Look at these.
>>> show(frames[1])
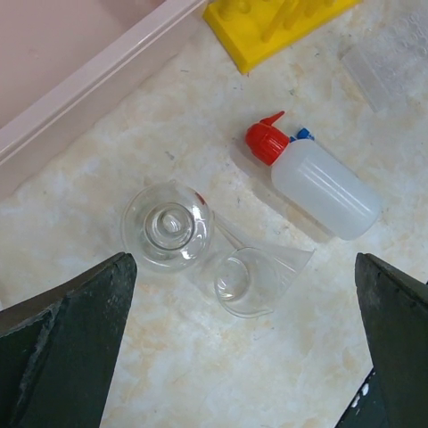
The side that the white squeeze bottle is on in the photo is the right.
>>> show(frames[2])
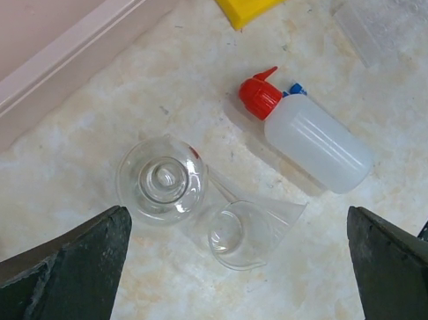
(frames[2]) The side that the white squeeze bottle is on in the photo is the right.
